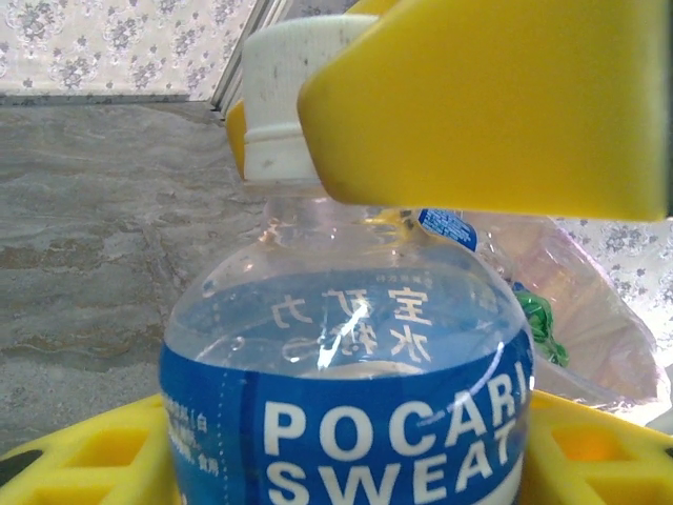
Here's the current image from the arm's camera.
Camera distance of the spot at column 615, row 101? Approximately 4.0 cm
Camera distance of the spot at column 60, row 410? Approximately 32.1 cm
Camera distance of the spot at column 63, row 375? Approximately 33.9 cm
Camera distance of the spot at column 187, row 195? Approximately 57.7 cm
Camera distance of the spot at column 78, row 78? Approximately 57.1 cm
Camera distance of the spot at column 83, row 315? Approximately 38.2 cm
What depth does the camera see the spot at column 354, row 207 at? Approximately 7.0 cm
